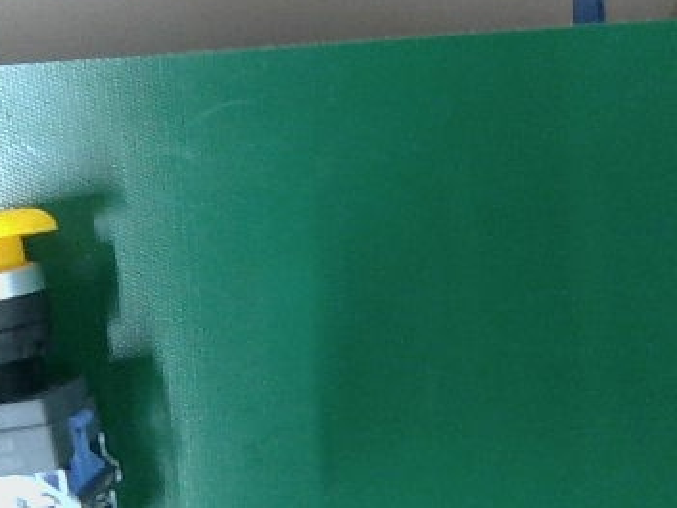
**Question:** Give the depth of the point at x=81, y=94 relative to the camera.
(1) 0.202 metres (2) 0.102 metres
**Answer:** 1

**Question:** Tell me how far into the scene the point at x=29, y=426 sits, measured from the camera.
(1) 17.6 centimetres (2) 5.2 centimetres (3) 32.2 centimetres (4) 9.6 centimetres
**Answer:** 1

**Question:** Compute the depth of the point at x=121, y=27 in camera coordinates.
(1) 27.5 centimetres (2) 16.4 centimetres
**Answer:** 1

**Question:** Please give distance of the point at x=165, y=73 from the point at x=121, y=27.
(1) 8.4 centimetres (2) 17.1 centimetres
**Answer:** 1

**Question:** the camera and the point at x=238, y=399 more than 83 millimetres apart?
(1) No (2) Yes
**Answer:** 2

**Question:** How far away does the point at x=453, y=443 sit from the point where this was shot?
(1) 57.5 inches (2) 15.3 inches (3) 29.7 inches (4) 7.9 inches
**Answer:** 4

